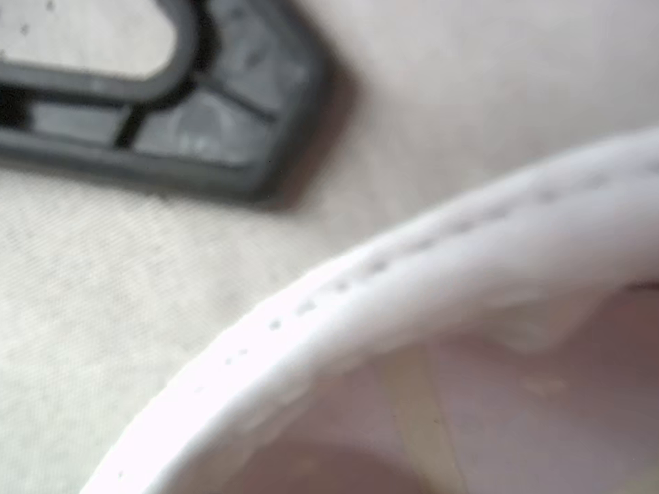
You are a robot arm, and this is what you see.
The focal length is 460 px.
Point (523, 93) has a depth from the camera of 50 millimetres.
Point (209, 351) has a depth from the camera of 50 millimetres.
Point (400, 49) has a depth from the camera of 49 millimetres.
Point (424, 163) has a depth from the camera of 50 millimetres.
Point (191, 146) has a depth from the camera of 45 millimetres.
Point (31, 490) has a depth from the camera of 48 millimetres.
